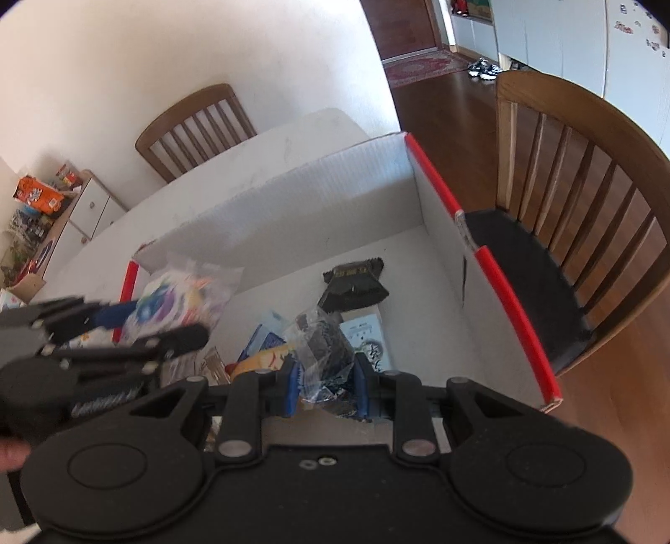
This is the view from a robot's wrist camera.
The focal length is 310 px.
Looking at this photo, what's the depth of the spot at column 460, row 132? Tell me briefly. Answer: Looks like 146.2 centimetres.
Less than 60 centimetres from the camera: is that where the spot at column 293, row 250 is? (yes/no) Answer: Yes.
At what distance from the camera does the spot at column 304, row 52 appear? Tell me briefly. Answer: Looks like 89.7 centimetres.
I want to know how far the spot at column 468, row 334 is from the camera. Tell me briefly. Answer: Depth: 22.4 centimetres.
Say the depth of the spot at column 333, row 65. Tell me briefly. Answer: Somewhere near 95.9 centimetres.
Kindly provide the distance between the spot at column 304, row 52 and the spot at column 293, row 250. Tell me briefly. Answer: Roughly 101.5 centimetres in a straight line.
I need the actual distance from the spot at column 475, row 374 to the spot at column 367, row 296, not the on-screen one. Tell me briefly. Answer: Somewhere around 10.1 centimetres.
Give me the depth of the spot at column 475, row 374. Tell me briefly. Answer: Roughly 20.7 centimetres from the viewpoint.
